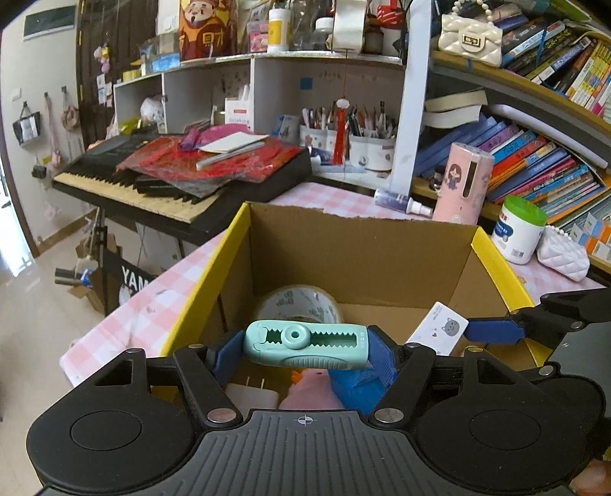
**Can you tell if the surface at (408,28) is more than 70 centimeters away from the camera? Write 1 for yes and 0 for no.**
0

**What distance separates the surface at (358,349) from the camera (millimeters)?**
135 millimeters

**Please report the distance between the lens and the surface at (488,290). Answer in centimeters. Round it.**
22 centimeters

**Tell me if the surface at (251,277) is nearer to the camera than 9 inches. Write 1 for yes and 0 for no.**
0

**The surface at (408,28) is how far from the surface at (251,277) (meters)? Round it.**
0.52 meters

